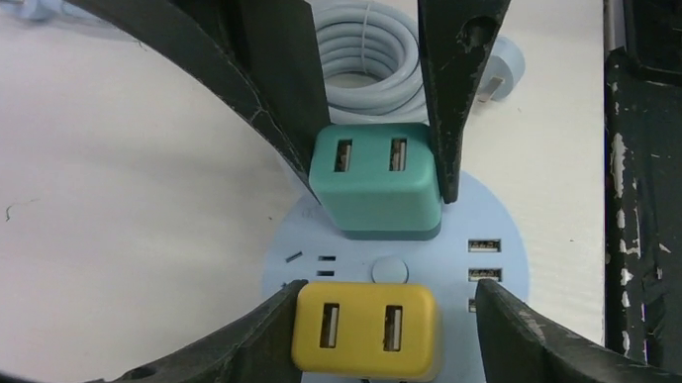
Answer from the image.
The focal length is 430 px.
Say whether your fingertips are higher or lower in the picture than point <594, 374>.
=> higher
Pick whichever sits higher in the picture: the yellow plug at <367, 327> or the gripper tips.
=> the gripper tips
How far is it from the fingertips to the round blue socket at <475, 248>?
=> ~4.0 cm
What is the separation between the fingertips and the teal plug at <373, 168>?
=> ~4.3 cm
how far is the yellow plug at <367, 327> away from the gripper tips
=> ~3.5 cm
